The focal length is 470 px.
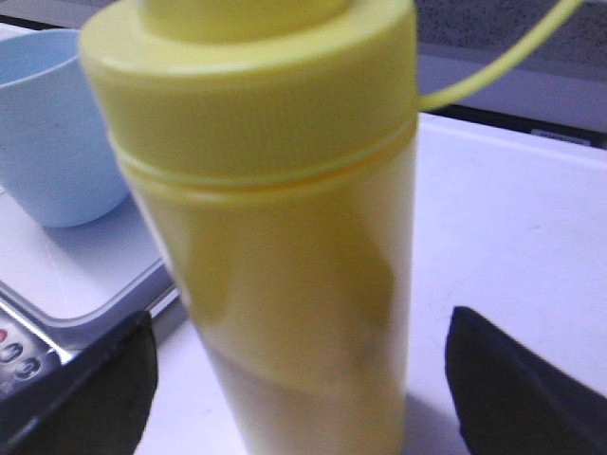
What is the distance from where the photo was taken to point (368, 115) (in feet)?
0.312

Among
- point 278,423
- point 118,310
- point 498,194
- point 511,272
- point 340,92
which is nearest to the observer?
point 340,92

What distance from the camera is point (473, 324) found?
95 mm

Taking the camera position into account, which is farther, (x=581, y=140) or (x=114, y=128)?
(x=581, y=140)

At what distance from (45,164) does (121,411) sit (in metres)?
0.168

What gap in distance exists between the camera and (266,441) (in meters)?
0.157

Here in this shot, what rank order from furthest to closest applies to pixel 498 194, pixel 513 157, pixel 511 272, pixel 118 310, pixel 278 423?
pixel 513 157 → pixel 498 194 → pixel 511 272 → pixel 118 310 → pixel 278 423

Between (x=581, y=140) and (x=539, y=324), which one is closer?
(x=539, y=324)

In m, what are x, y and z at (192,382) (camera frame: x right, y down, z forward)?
(-0.050, 0.076, 0.215)

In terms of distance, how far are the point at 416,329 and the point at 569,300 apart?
7.5 cm

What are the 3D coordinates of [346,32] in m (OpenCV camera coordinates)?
(0.009, -0.036, 0.091)

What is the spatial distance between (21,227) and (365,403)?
0.725 feet

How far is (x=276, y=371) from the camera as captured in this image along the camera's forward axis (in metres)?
0.123

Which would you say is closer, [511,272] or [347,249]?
[347,249]

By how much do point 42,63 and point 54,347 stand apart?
0.148 m

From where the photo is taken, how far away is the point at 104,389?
8.1 cm

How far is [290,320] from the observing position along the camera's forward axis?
10.9 cm

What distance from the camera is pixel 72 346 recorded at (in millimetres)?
209

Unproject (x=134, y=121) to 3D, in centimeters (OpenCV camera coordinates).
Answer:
(-3.2, -1.8, 9.1)

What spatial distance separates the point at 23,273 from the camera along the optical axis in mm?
234

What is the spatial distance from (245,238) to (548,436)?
62mm

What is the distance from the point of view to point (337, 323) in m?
0.113

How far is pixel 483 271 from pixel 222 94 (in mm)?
206
